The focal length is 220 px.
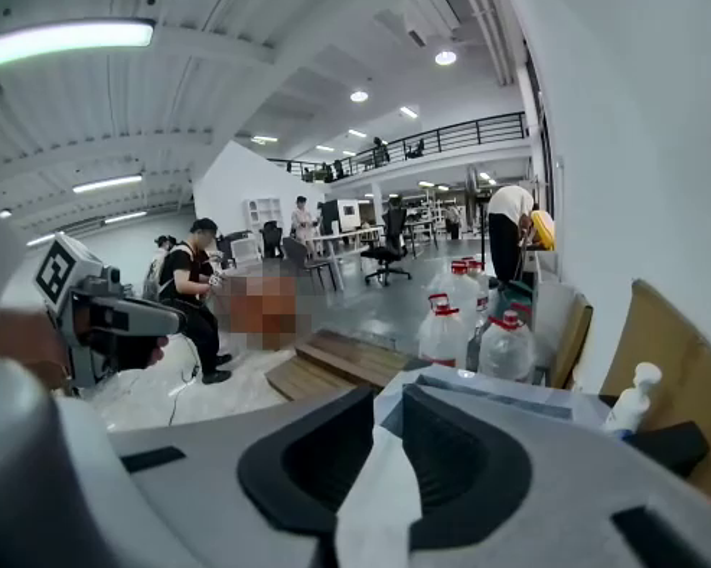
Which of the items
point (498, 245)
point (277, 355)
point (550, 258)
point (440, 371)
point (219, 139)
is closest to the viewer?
point (440, 371)

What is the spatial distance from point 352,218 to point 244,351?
2.308m

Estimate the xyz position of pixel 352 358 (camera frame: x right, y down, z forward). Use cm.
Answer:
(-2.9, 57.3, 163.4)

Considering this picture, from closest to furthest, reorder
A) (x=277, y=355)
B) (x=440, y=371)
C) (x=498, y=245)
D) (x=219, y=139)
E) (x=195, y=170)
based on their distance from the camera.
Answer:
(x=440, y=371) < (x=498, y=245) < (x=277, y=355) < (x=219, y=139) < (x=195, y=170)

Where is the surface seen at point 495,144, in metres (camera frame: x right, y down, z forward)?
(3.649, -3.766, 4.447)

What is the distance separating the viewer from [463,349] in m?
1.007

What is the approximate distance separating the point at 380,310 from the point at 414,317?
1.393 feet

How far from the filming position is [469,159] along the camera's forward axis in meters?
5.184

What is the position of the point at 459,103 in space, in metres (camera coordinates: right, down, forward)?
(2.844, -5.265, 4.671)

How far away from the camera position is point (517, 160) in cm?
440.2

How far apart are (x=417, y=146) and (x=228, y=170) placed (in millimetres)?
5714

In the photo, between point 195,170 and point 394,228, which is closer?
point 394,228

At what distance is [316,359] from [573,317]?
1735 mm

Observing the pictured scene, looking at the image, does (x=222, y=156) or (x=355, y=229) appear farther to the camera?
(x=222, y=156)

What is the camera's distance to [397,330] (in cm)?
173.1

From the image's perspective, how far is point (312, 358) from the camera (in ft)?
5.844

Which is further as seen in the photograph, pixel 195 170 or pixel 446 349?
pixel 195 170

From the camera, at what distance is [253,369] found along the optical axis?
6.641 feet

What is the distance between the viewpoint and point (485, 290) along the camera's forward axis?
1410 millimetres

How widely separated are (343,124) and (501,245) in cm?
691.0

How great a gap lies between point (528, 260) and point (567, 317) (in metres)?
1.187

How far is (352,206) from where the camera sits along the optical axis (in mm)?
3164

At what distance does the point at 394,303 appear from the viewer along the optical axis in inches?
91.43
